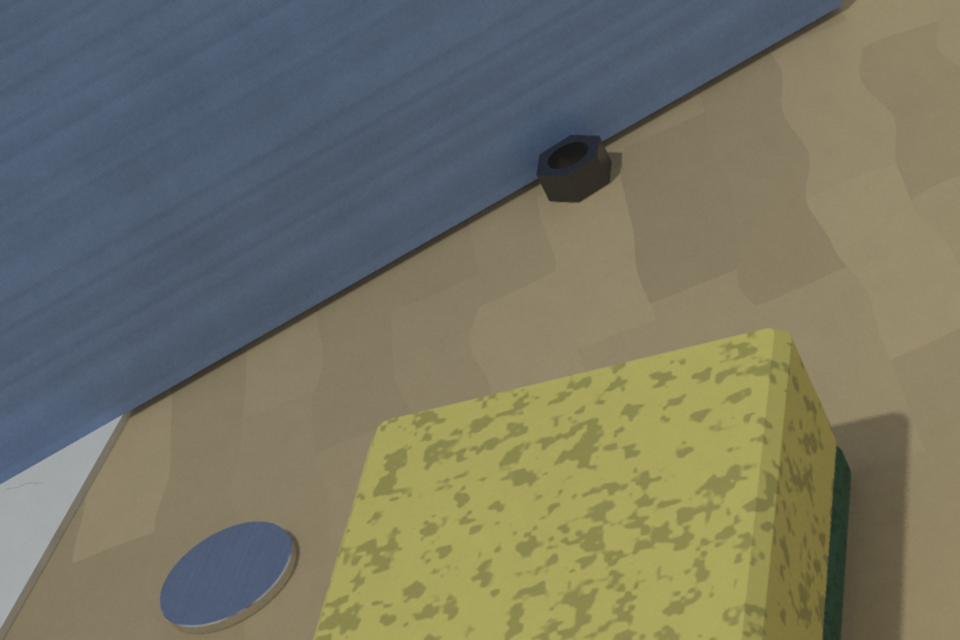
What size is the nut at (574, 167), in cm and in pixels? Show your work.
Real size ≈ 1.4 cm
Edges: (541, 185), (606, 152)
Size in pixels = sqrt((606 - 541)^2 + (185 - 152)^2) = 73 px
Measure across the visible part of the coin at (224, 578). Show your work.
Real size ≈ 2.6 cm
Edges: (165, 618), (289, 536)
Size in pixels = sqrt((289 - 165)^2 + (618 - 536)^2) = 149 px
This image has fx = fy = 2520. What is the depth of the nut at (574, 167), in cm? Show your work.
Distance from the camera = focal length * real size / size in pixels = 2520 * 1.4 / 73 = 48.3 cm
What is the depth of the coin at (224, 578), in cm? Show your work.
Distance from the camera = focal length * real size / size in pixels = 2520 * 2.6 / 149 = 44.0 cm
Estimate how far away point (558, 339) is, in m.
0.456
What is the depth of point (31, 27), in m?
0.456
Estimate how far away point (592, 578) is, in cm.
34.8
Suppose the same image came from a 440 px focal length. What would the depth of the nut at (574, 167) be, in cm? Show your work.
Distance from the camera = focal length * real size / size in pixels = 440 * 1.4 / 73 = 8.4 cm
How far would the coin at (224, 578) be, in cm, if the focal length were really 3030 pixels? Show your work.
Distance from the camera = focal length * real size / size in pixels = 3030 * 2.6 / 149 = 52.9 cm
